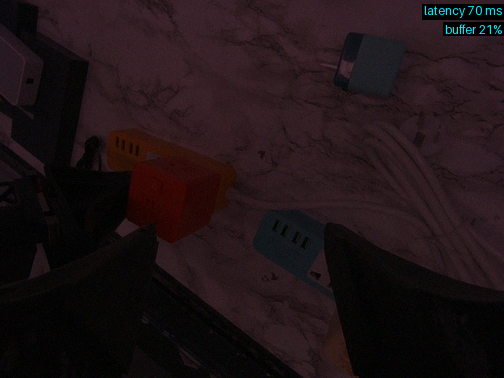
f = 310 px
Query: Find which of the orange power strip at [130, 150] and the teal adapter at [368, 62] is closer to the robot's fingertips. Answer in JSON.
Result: {"value": "teal adapter"}
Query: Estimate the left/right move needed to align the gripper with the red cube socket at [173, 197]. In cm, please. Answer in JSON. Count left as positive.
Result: {"left_cm": 6.2}
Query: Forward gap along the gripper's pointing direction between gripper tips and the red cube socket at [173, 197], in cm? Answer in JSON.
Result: {"value_cm": 8.4}
